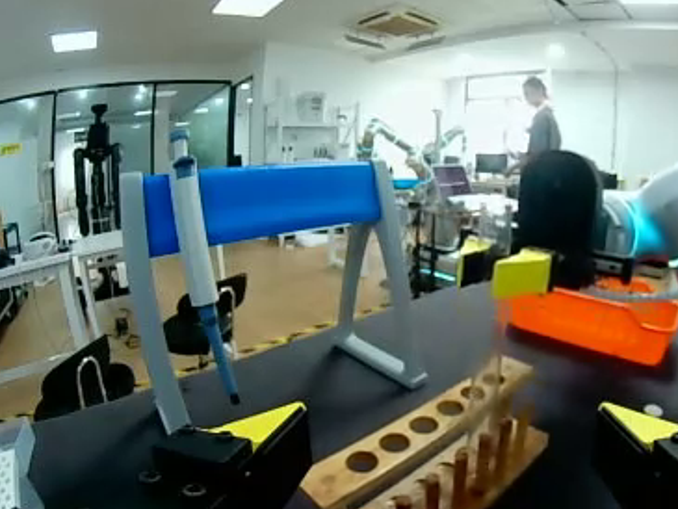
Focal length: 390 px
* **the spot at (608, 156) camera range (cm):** 417
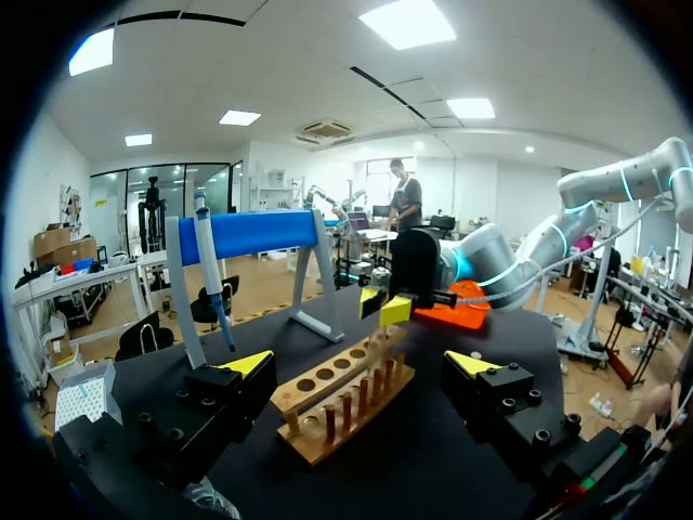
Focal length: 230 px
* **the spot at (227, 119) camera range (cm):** 263
